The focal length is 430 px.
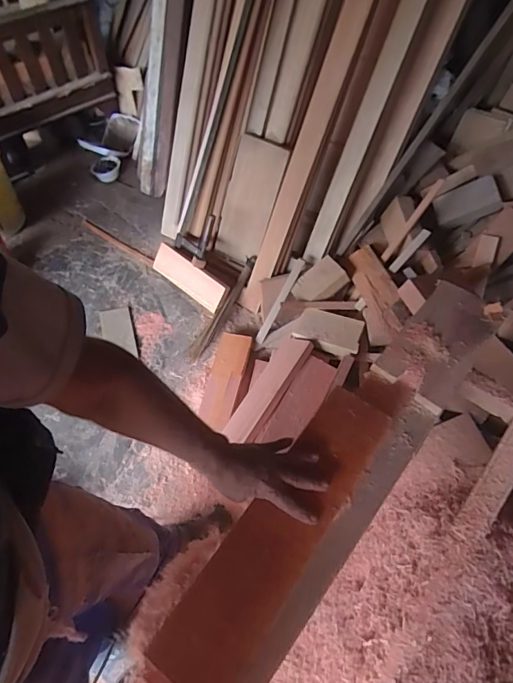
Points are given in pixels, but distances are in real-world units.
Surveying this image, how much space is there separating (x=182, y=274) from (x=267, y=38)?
866 millimetres

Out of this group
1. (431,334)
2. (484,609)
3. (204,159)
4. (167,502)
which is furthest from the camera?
(204,159)

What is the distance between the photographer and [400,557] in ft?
3.546

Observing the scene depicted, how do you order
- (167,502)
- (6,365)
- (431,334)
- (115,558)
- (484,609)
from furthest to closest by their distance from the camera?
(167,502) → (484,609) → (431,334) → (115,558) → (6,365)

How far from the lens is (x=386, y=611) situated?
3.266 ft

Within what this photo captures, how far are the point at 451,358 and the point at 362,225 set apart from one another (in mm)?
944

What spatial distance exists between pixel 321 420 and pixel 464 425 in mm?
689

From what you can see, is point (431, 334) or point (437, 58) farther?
point (437, 58)

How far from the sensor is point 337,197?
164.6cm

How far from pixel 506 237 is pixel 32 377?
163.9 cm

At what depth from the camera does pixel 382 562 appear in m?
1.105

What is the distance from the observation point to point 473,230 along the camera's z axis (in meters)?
1.579

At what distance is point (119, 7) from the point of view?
1894 mm

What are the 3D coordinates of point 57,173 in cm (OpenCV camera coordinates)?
(-91.8, -77.2, 197.1)

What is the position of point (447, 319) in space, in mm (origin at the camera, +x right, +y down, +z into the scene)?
(367, -42, 837)

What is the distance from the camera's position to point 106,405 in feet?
1.385

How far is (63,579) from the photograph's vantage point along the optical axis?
536 mm

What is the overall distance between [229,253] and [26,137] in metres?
1.185

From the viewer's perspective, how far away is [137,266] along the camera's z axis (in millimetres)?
1745

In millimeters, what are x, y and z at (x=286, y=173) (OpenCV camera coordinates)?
(104, -586, 1518)

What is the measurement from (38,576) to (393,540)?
97.1 cm

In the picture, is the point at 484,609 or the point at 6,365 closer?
the point at 6,365

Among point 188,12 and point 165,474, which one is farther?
point 188,12
